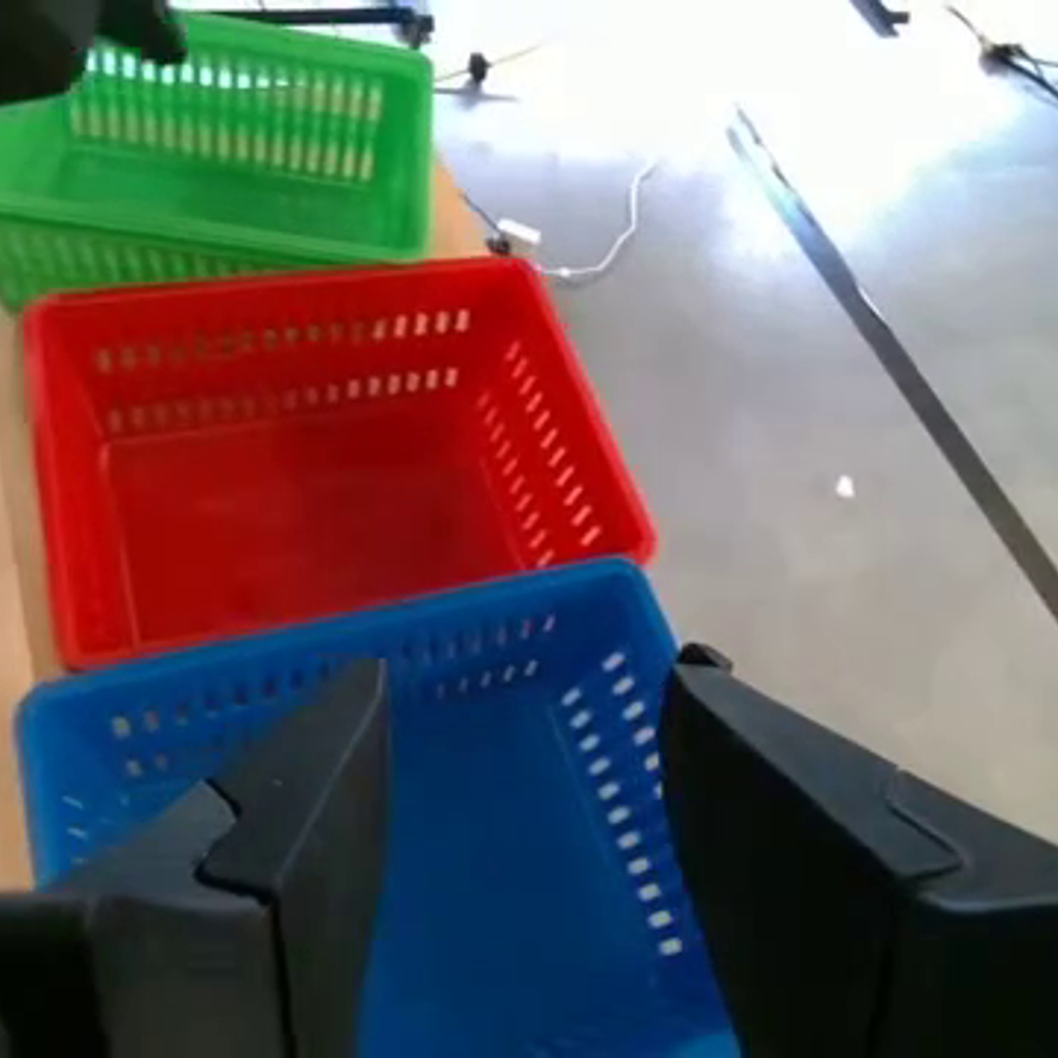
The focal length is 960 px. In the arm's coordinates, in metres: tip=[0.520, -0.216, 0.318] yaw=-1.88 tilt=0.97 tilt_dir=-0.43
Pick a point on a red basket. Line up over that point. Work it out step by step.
Red basket: at (321, 436)
Spot straight below the gripper: (330, 1036)
Gap right in the image: about -0.028 m
Gap up in the image: about 0.174 m
Image right, in the arm's axes = (cos(yaw), sin(yaw)) = (cos(-1.88), sin(-1.88)) = (-0.304, -0.953)
Image up, in the arm's axes = (-sin(yaw), cos(yaw)) = (0.953, -0.304)
Move = gap right * image right + gap up * image up = -0.028 * (-0.304, -0.953) + 0.174 * (0.953, -0.304) = (0.174, -0.026) m
Goal = tip + move = (0.520, -0.216) + (0.174, -0.026) = (0.694, -0.242) m
Length of the move = sqrt(0.174^2 + (-0.026)^2) = 0.176 m
Already lined up (within 0.02 m)? 0.176 >= 0.02, so no
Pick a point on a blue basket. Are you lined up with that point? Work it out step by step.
Blue basket: at (536, 950)
Spot straight below the gripper: (330, 1036)
Gap right in the image: about 0.043 m
Gap up in the image: about 0.005 m
Image right, in the arm's axes = (cos(yaw), sin(yaw)) = (cos(-1.88), sin(-1.88)) = (-0.304, -0.953)
Image up, in the arm's axes = (-sin(yaw), cos(yaw)) = (0.953, -0.304)
Move = gap right * image right + gap up * image up = 0.043 * (-0.304, -0.953) + 0.005 * (0.953, -0.304) = (-0.008, -0.042) m
Goal = tip + move = (0.520, -0.216) + (-0.008, -0.042) = (0.512, -0.258) m
Length of the move = sqrt((-0.008)^2 + (-0.042)^2) = 0.043 m
Lined up (within 0.02 m)? 0.043 >= 0.02, so no
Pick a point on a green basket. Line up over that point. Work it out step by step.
Green basket: at (230, 163)
Spot straight below the gripper: (330, 1036)
Gap right in the image: about -0.082 m
Gap up in the image: about 0.340 m
Image right, in the arm's axes = (cos(yaw), sin(yaw)) = (cos(-1.88), sin(-1.88)) = (-0.304, -0.953)
Image up, in the arm's axes = (-sin(yaw), cos(yaw)) = (0.953, -0.304)
Move = gap right * image right + gap up * image up = -0.082 * (-0.304, -0.953) + 0.340 * (0.953, -0.304) = (0.349, -0.025) m
Goal = tip + move = (0.520, -0.216) + (0.349, -0.025) = (0.869, -0.241) m
Length of the move = sqrt(0.349^2 + (-0.025)^2) = 0.350 m
Already lined up (within 0.02 m)? 0.350 >= 0.02, so no
